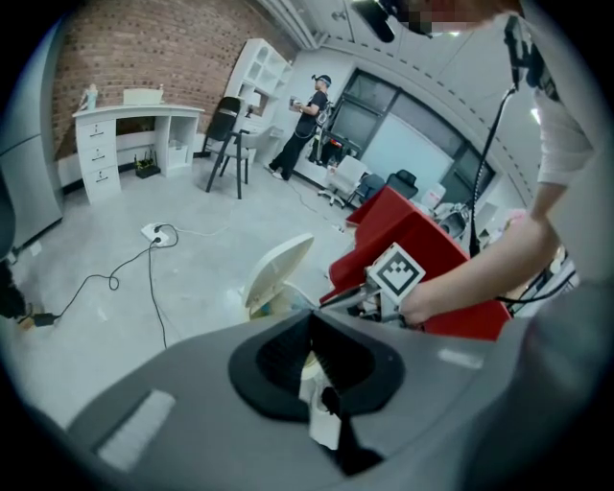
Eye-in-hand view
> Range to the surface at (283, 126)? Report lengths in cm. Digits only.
245
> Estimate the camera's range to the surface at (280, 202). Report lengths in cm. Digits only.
172
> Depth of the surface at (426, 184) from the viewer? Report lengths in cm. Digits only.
239
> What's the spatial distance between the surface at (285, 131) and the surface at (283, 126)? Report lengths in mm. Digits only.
127
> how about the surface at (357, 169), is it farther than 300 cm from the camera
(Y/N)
N
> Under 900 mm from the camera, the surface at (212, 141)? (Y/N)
N
